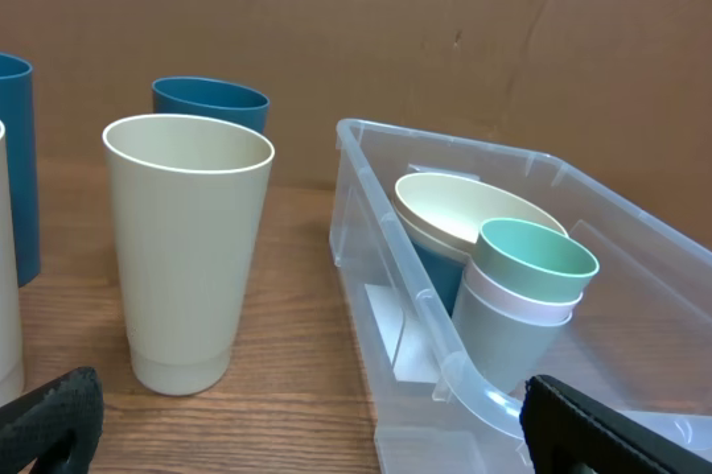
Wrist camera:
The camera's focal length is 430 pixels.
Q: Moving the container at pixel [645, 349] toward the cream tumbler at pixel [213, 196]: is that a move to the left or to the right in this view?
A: left
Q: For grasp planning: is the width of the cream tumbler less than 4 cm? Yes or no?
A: no
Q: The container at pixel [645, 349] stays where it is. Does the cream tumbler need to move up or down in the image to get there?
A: down
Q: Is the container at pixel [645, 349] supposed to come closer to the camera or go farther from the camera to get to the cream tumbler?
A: closer
